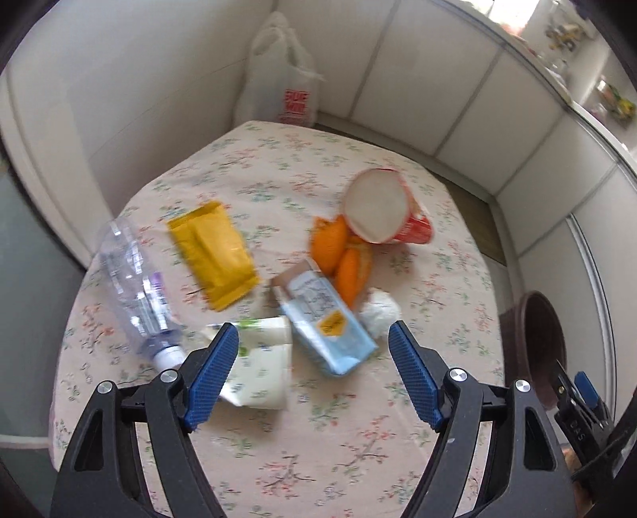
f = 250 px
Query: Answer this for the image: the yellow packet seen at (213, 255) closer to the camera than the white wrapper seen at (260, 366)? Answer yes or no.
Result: no
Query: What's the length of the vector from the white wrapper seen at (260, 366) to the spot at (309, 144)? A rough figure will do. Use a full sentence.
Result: The Euclidean distance from the white wrapper seen at (260, 366) to the spot at (309, 144) measures 387 millimetres.
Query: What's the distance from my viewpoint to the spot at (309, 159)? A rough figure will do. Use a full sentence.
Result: From the look of it, the spot at (309, 159) is 394 millimetres from the camera.
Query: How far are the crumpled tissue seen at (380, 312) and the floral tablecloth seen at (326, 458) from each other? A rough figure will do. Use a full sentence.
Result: The 3D distance between the crumpled tissue seen at (380, 312) and the floral tablecloth seen at (326, 458) comes to 163 millimetres.
